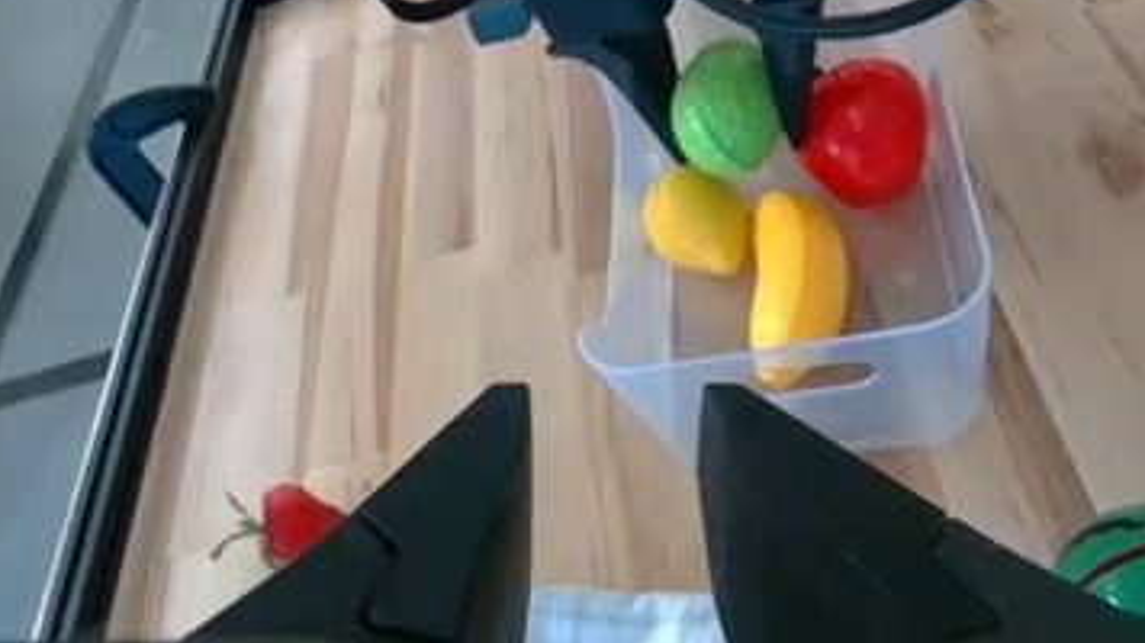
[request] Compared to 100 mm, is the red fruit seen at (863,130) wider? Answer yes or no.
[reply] no
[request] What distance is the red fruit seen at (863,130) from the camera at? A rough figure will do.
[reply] 427 mm
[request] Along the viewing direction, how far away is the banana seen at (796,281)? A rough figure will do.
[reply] 418 mm
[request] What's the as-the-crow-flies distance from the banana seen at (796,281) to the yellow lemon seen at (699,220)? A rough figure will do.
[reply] 53 mm
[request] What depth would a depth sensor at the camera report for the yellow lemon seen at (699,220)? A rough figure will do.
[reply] 449 mm
